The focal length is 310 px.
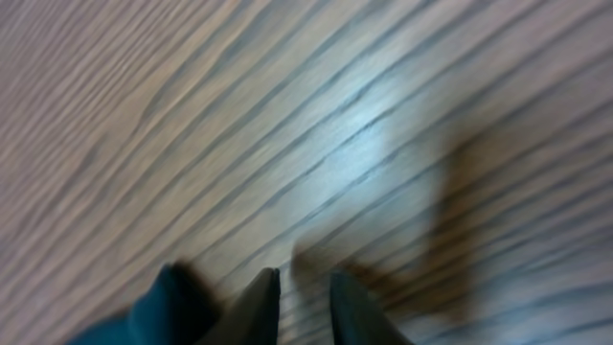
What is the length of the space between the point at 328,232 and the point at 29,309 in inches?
6.81

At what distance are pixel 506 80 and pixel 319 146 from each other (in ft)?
0.182

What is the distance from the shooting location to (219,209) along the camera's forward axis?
117mm

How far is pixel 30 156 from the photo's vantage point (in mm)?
152

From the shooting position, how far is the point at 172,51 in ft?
0.388

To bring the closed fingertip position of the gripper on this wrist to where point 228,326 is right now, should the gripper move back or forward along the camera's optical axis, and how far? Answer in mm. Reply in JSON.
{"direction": "back", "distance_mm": 35}

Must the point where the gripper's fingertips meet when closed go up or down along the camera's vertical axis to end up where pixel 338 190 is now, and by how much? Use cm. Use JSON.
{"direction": "up", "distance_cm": 2.9}

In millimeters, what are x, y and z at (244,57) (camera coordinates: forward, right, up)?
(108, -21, 40)

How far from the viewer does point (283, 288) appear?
111 millimetres

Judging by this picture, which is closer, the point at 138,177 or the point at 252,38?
the point at 252,38

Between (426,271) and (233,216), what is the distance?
0.224ft

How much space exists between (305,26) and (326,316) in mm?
97

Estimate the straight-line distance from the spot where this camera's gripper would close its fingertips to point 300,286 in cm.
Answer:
1.5

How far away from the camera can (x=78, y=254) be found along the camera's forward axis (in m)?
0.147

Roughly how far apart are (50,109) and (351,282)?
0.516ft

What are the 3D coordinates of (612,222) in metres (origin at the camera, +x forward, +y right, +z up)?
(0.078, 0.078, -0.013)

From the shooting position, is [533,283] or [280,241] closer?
[533,283]

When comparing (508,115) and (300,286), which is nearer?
(508,115)

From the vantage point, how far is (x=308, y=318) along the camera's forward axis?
4.28 inches

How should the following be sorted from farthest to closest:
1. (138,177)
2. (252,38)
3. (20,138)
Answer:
(20,138) > (138,177) > (252,38)

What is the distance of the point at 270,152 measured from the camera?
0.108m

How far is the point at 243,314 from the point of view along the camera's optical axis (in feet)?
0.210

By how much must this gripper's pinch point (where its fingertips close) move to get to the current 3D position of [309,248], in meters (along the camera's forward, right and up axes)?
(0.011, 0.002, 0.008)

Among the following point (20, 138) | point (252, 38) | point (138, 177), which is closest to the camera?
point (252, 38)

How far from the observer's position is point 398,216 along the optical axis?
95 millimetres

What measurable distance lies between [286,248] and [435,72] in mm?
73

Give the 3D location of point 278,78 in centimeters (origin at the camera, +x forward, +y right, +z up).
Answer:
(10.5, -0.9, 3.1)
